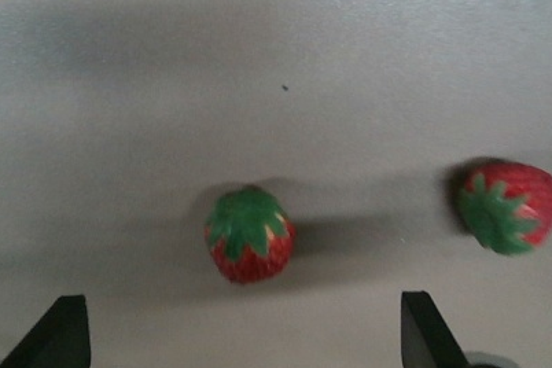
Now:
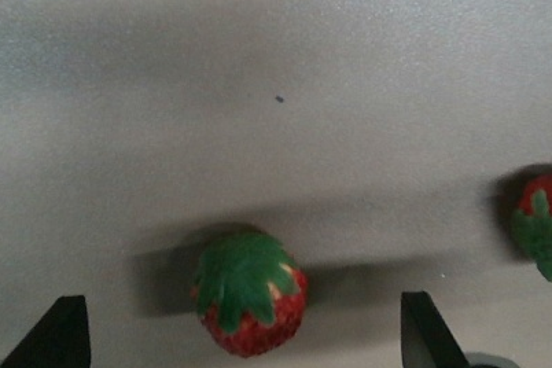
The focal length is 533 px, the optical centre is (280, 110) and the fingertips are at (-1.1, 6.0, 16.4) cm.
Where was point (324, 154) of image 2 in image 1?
[316, 135]
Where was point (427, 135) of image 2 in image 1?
[398, 126]
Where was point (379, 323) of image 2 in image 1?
[349, 271]
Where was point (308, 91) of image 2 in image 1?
[307, 83]
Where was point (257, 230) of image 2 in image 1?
[259, 188]
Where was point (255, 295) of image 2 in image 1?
[255, 233]
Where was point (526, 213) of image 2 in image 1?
[468, 191]
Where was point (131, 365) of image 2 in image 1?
[147, 295]
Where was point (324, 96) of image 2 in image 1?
[320, 89]
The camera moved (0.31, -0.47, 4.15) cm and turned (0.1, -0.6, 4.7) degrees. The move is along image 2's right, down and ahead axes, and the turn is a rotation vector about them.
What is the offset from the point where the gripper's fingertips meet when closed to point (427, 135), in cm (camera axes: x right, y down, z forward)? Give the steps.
Same point in image 1: (398, 126)
Lens distortion: small
With the camera's turn undone = (398, 126) rotated by (-0.1, 0.6, -4.7) degrees = (405, 117)
Parallax in x = 405 - 427 = -22 px
Pixels from centre = 405 - 280 = 125 px
Depth = (focal length · move right - pixels from centre · move ahead) / parallax = (533 · 0.31 - 125 · 4.15) / (-22) = (165.23 - 518.75) / (-22) = -353.52 / (-22) = 16.1 cm
Right of the camera = (x - centre x) · depth / focal length = (427 - 280) · 16.1 / 533 = 4.4 cm
Down from the camera = (y - centre y) · depth / focal length = (135 - 110) · 16.1 / 533 = 0.8 cm
From the fingertips = (right, down, depth) - fingertips = (4.4, 0.8, 16.1) - (-1.1, 6.0, 16.4) = (5.5, -5.2, -0.3) cm
Would the fingertips close on that exact spot? no
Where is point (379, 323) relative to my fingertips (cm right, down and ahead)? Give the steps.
Same point in image 1: (349, 271)
Lens distortion: small
With the camera's turn undone = (349, 271) rotated by (-0.1, 0.6, -4.7) degrees = (368, 266)
Parallax in y = 266 - 323 = -57 px
Pixels from centre = 266 - 110 = 156 px
Depth = (focal length · move down - pixels from centre · move ahead) / parallax = (533 · (-0.47) - 156 · 4.15) / (-57) = (-250.51 - 647.4) / (-57) = -897.91 / (-57) = 15.8 cm
Right of the camera = (x - centre x) · depth / focal length = (379 - 280) · 15.8 / 533 = 2.9 cm
Down from the camera = (y - centre y) · depth / focal length = (323 - 110) · 15.8 / 533 = 6.3 cm
From the fingertips = (right, down, depth) - fingertips = (2.9, 6.3, 15.8) - (-1.1, 6.0, 16.4) = (4.0, 0.3, -0.6) cm
Would the fingertips close on that exact spot? maybe
